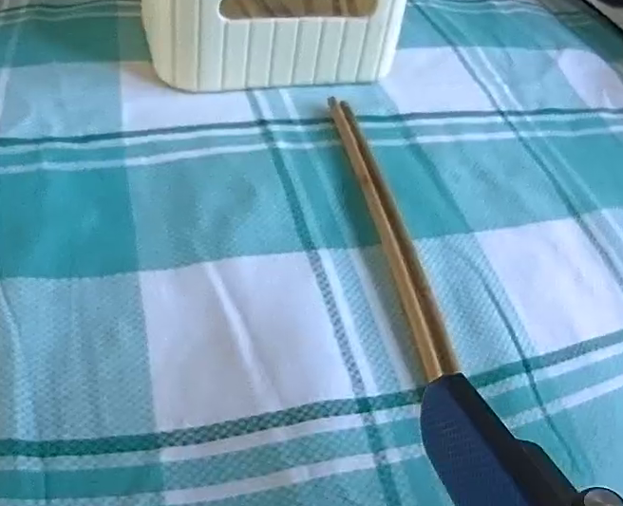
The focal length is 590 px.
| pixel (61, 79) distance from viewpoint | 32.5 centimetres |
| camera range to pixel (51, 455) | 18.3 centimetres |
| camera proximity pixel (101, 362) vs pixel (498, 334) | pixel (101, 362) |
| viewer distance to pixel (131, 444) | 19.4 centimetres |
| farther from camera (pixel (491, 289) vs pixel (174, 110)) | pixel (174, 110) |
